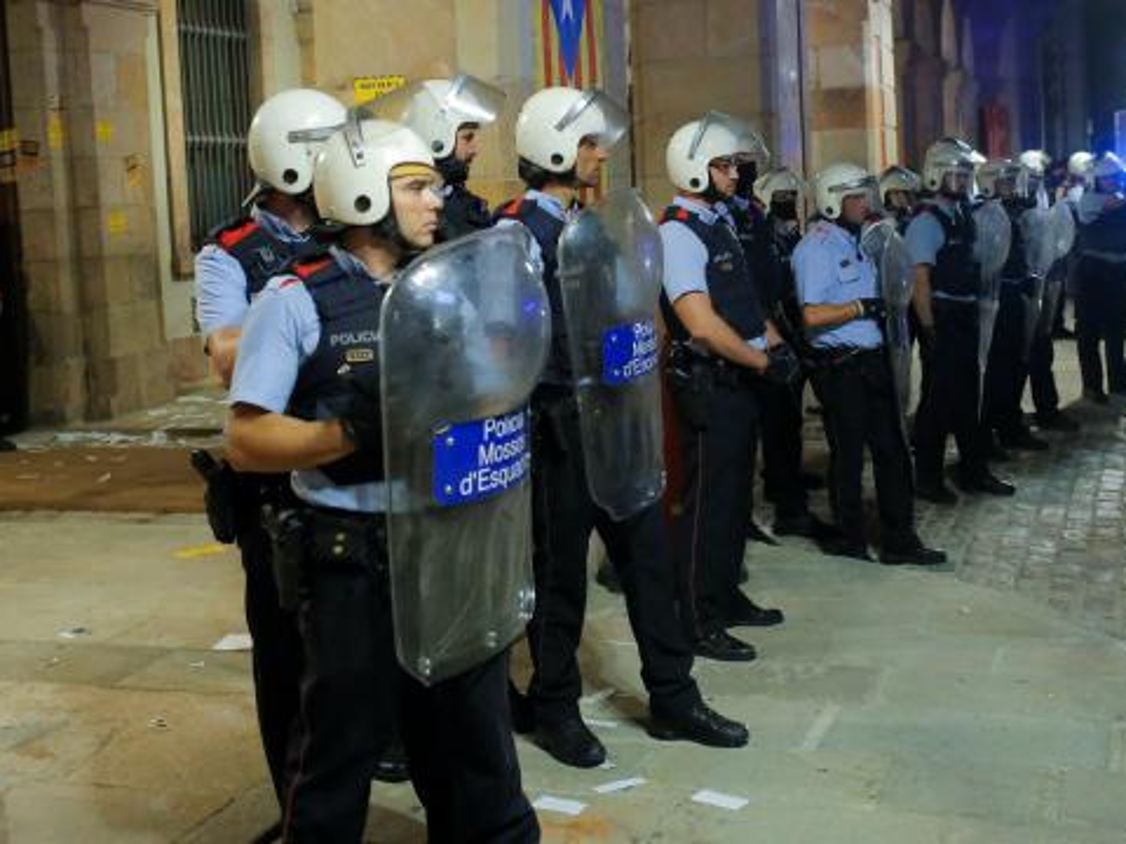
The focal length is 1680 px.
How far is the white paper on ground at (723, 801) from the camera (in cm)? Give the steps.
Opposite edges: (692, 793), (746, 806)
Physical size ≈ 15.2 cm
Apparent size = √((746 - 692)² + (806 - 793)²) = 56 px
Depth = focal length · physical size / apparent size = 1680 · 15.2 / 56 = 456.0 cm
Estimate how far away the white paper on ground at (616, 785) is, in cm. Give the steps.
Opposite edges: (593, 790), (646, 780)
Physical size ≈ 15.0 cm
Apparent size = √((646 - 593)² + (790 - 780)²) = 54 px
Depth = focal length · physical size / apparent size = 1680 · 15.0 / 54 = 466.7 cm
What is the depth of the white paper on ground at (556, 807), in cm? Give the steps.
Opposite edges: (533, 799), (585, 810)
Physical size ≈ 14.4 cm
Apparent size = √((585 - 533)² + (810 - 799)²) = 53 px
Depth = focal length · physical size / apparent size = 1680 · 14.4 / 53 = 456.5 cm
